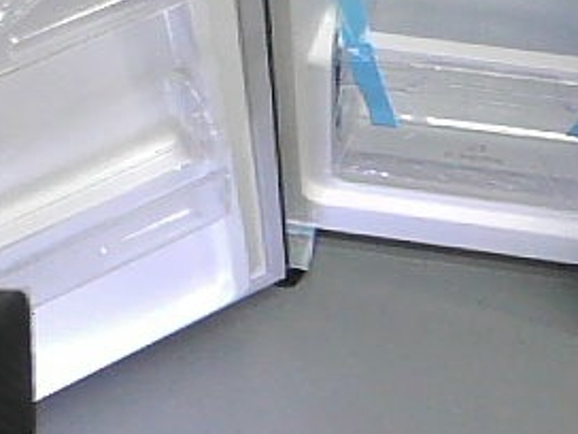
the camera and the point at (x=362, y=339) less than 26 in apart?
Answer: no
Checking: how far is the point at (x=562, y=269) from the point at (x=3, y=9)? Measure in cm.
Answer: They're about 83.8 cm apart.
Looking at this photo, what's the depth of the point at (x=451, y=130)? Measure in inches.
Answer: 41.2 in.
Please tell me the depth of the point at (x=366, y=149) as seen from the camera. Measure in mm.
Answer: Looks like 1113 mm.
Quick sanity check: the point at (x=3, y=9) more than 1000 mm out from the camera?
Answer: no
